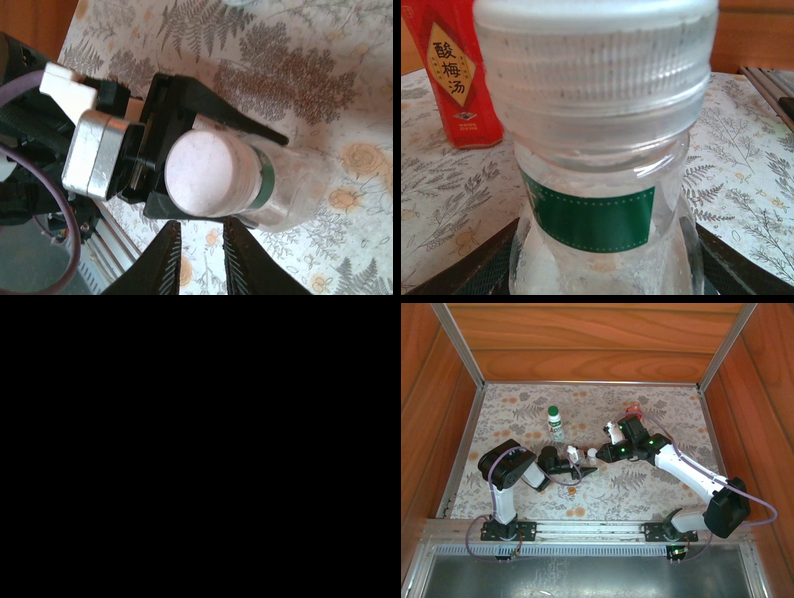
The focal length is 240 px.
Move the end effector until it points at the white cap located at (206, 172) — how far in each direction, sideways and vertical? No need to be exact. Right 0 centimeters and up 2 centimeters
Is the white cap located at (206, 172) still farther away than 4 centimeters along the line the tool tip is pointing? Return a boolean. False
